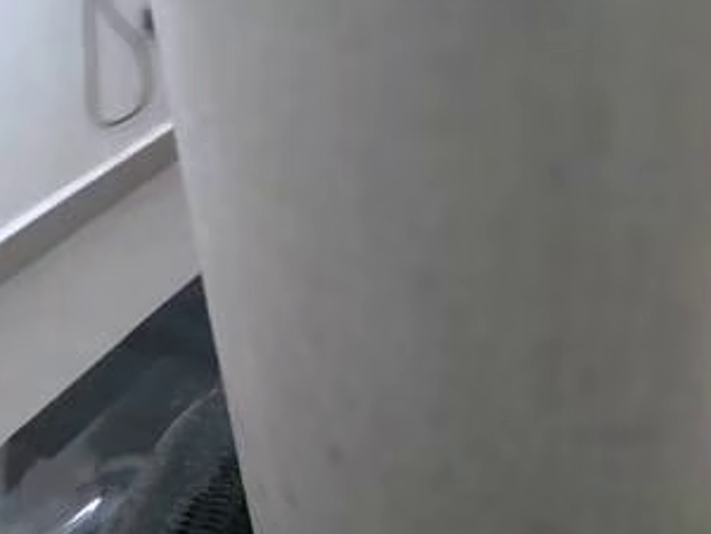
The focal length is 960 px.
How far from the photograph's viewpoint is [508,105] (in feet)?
0.17

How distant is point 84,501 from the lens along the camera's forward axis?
0.23 meters

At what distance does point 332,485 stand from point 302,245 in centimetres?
1.4

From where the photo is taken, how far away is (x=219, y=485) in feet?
0.23

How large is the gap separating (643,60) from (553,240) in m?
0.01

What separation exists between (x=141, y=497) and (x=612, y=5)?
47 millimetres

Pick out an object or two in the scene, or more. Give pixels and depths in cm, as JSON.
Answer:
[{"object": "leg", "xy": [517, 200], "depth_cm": 5.1}]

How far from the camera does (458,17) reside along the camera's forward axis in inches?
1.96

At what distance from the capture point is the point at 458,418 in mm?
52

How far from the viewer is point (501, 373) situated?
0.05m

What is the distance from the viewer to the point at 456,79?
5.1 cm

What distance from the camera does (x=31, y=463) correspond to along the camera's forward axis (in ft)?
0.80

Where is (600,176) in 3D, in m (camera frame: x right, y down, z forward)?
(0.013, -0.005, 0.051)

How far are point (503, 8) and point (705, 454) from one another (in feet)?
0.09

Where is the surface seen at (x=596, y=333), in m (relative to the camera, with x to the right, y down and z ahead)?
(0.013, 0.004, 0.051)
